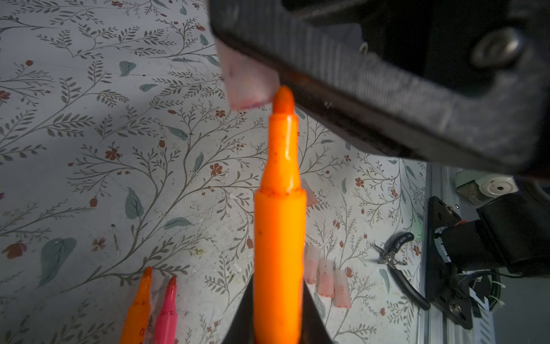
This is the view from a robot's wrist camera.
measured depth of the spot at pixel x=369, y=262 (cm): 26.2
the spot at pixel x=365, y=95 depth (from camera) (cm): 4.5
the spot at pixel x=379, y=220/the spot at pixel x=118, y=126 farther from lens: spot at pixel x=379, y=220
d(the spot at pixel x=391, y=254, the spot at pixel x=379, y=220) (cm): 5.1
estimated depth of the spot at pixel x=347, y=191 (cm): 31.0
